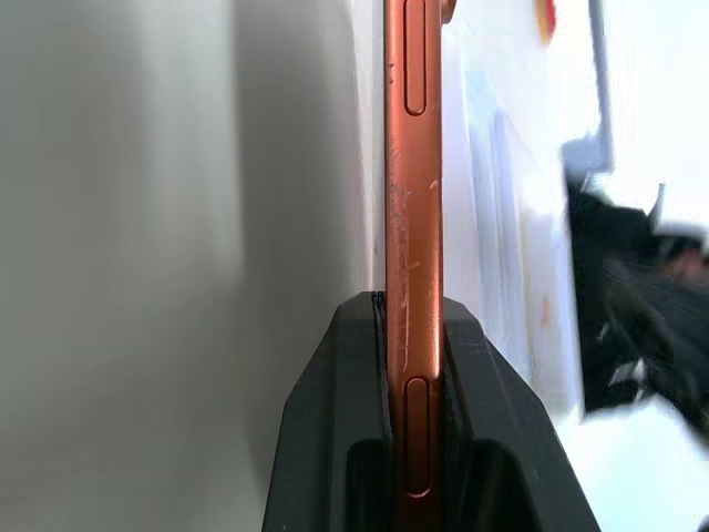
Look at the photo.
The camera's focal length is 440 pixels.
**Less than 0.05 m between the lens and the phone near [412, 222]? Reply YES or NO.**
NO.

**How far from the camera would you say point [410, 155] is? Round it.**
~0.07 m.

**Can you tell how far point [356, 389] is from the camera? Round it.**
~0.06 m.

**Say the depth of point [554, 448]. Round it.**
~0.06 m.

**How far off is point [204, 245] from whoever took this picture? Round it.**
~0.09 m.

